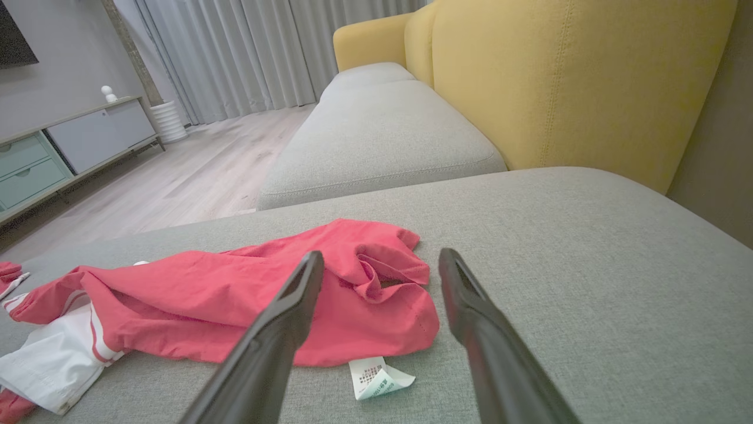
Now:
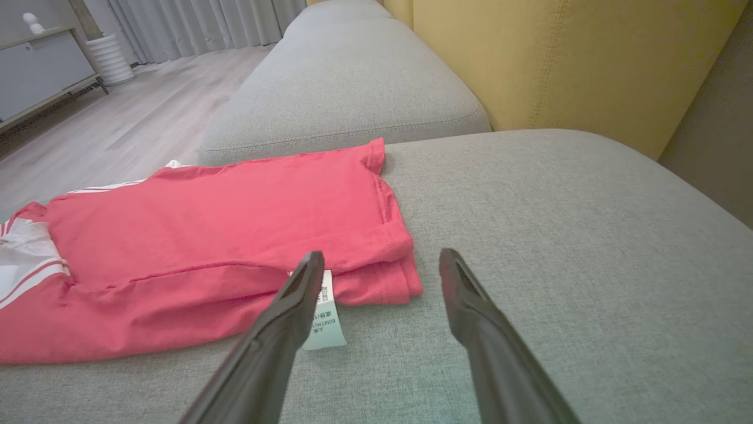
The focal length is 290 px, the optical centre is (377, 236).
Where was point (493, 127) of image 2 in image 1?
[508, 167]
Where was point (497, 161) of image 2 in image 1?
[509, 193]
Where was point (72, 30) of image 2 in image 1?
[139, 99]
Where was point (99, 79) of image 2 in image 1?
[158, 138]
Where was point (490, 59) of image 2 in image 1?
[502, 112]
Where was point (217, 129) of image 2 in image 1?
[274, 177]
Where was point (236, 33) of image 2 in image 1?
[275, 97]
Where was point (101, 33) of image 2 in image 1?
[162, 100]
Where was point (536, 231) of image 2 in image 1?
[540, 243]
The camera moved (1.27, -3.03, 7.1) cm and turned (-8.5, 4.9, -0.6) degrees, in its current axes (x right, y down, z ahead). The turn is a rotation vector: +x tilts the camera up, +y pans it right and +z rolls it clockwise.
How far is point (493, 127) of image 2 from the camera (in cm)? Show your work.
Match in image 1: (508, 167)
Lens distortion: small
Without the rotation = (508, 167) rotated by (8.5, -4.9, 0.6) degrees = (485, 124)
Shift in x = 485 - 493 = -8 px, too small to triangulate
Estimated depth ≈ 56.2 cm
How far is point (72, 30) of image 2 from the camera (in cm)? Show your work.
Match in image 1: (139, 99)
Lens distortion: too large to triangulate
Estimated depth ≈ 195.4 cm
